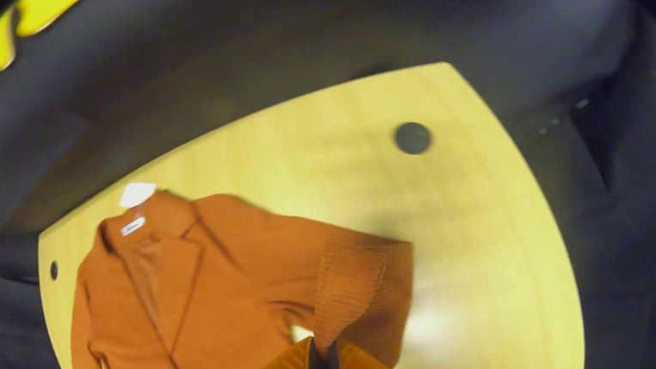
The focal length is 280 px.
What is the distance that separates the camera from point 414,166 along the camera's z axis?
35.0 cm

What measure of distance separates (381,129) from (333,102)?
0.098m

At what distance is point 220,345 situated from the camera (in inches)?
11.47

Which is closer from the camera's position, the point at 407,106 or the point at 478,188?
the point at 478,188

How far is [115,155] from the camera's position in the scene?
372 millimetres

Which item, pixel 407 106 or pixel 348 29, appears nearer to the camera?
pixel 348 29

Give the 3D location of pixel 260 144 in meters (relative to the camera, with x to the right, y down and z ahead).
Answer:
(-0.103, -0.072, 0.416)

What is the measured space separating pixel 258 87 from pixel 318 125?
0.111 metres

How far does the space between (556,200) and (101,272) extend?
3.787 feet

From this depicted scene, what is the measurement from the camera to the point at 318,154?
1.269 feet

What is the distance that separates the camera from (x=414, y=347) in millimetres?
255

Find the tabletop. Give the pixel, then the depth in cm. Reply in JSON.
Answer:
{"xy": [485, 250], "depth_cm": 28.6}

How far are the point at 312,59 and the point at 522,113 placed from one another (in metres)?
0.471

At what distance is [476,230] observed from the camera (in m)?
0.298

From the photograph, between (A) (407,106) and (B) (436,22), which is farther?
(A) (407,106)

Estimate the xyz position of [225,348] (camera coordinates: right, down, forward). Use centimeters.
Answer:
(-14.0, 24.3, 28.9)

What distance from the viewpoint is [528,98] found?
17.53 inches

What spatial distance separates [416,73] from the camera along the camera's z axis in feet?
1.355

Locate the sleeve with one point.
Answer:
(366, 292)
